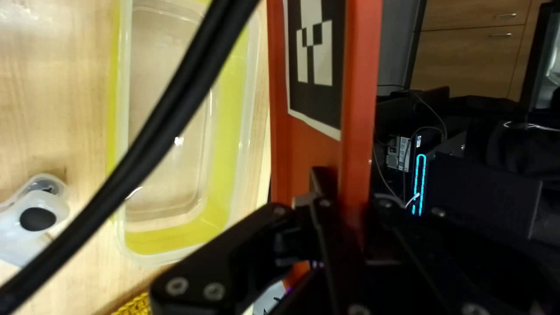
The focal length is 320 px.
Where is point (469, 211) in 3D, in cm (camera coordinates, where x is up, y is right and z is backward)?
(-13.9, 48.7, -82.8)

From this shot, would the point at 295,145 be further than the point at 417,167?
No

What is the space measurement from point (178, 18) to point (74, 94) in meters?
0.116

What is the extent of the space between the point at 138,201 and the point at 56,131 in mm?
95

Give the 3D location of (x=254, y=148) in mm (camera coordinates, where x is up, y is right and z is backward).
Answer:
(11, -32, -397)

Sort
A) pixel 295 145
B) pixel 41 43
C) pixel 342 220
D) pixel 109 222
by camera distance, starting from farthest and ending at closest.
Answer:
1. pixel 109 222
2. pixel 41 43
3. pixel 295 145
4. pixel 342 220

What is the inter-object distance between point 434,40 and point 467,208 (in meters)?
1.908

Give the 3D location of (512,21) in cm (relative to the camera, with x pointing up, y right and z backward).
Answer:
(82.9, 141.3, -195.7)

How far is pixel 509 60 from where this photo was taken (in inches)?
78.49

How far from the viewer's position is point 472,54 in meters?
2.142

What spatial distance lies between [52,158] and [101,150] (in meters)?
0.037

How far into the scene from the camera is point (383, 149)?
0.958 m

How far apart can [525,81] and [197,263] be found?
1.003 meters

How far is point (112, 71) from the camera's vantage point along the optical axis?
271 mm

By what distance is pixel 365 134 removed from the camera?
114 millimetres

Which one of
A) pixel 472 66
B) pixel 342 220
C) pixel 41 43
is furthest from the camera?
pixel 472 66

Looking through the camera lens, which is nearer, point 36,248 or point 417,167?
point 36,248

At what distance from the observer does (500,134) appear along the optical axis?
1.634 meters

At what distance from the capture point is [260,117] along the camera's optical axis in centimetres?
39.1

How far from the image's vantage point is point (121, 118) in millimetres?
253

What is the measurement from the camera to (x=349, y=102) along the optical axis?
11.0 cm

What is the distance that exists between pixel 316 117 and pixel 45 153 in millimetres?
235

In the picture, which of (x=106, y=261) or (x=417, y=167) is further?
(x=417, y=167)
